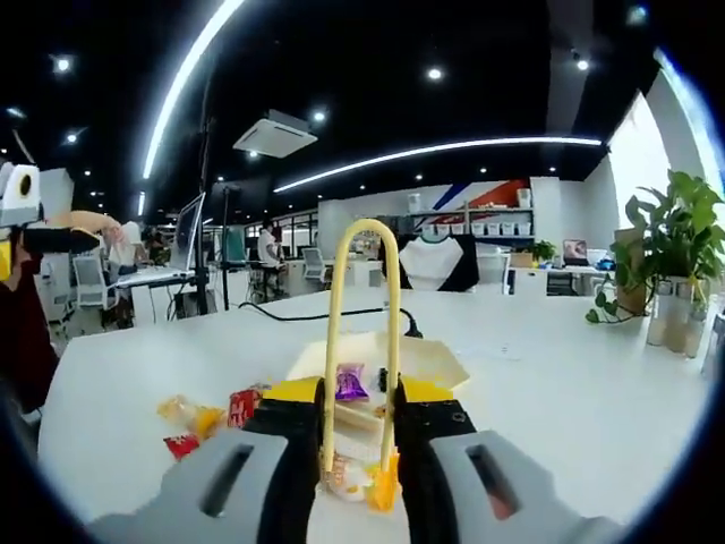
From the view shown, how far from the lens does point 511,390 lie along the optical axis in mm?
216

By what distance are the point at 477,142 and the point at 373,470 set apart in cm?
369.7

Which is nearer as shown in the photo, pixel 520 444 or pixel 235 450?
pixel 235 450

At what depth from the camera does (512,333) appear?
0.40 metres

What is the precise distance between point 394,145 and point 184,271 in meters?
4.12

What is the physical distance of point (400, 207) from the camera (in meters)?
5.54

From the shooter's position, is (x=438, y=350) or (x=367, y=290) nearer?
(x=438, y=350)

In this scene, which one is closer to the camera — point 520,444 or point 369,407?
point 520,444

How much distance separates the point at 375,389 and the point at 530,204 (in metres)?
5.04

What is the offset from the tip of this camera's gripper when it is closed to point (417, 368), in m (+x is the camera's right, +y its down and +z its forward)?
(0.067, 0.079, 0.170)

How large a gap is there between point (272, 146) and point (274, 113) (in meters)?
0.66

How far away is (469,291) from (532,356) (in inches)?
26.51

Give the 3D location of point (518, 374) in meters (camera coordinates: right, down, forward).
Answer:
(0.214, 0.141, 0.247)

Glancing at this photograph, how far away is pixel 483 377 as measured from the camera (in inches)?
10.16

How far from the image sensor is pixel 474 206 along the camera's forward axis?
15.230 ft

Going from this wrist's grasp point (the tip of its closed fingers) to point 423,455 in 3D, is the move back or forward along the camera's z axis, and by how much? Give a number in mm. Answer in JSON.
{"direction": "back", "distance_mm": 78}

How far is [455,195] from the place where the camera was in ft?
15.99

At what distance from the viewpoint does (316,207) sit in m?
6.19

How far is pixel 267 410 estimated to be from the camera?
0.227ft

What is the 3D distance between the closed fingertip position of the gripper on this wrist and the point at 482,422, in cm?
14.8

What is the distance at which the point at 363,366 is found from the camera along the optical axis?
0.28m

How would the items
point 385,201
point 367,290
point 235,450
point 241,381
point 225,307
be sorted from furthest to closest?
1. point 385,201
2. point 225,307
3. point 367,290
4. point 241,381
5. point 235,450

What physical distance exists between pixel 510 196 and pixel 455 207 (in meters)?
1.29

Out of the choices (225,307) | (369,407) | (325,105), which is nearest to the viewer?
(369,407)

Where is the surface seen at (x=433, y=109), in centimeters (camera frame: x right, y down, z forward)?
(102.1, -225.2, 265.7)

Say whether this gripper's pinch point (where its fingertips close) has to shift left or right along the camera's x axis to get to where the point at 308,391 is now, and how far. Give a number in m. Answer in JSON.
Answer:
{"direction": "left", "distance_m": 0.032}

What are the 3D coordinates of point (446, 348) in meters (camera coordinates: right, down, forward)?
(0.116, 0.105, 0.292)
